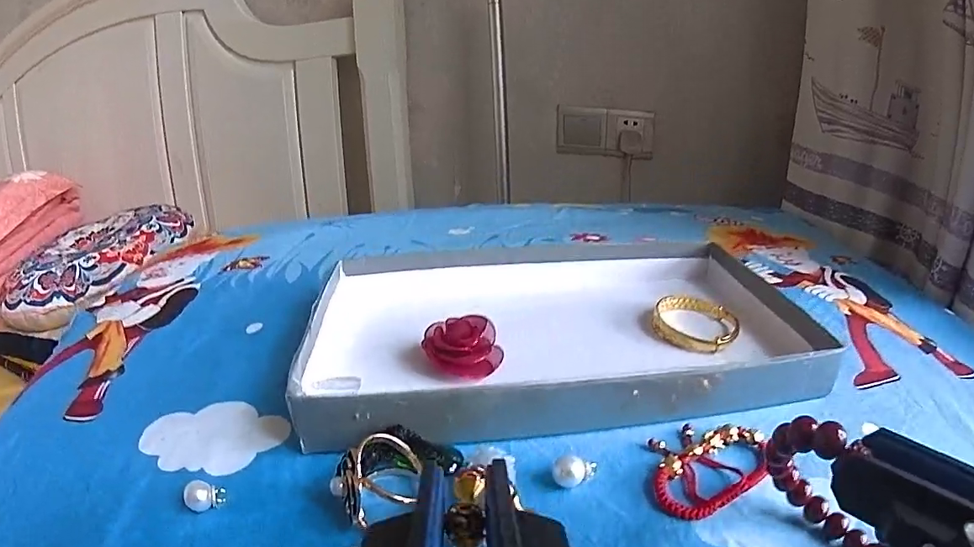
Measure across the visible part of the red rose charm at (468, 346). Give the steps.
Actual size ≈ 3.7 cm
Opposite edges: (431, 360), (494, 338)
Apparent size = √((494 - 431)² + (360 - 338)²) = 67 px
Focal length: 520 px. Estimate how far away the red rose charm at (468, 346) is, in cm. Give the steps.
Distance from the camera = focal length × actual size / apparent size = 520 × 3.7 / 67 = 28.7 cm
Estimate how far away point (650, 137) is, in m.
0.845
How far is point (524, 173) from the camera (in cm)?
90.9
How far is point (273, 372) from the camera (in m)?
0.302
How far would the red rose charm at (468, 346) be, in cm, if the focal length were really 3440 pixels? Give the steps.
Distance from the camera = focal length × actual size / apparent size = 3440 × 3.7 / 67 = 190.0 cm
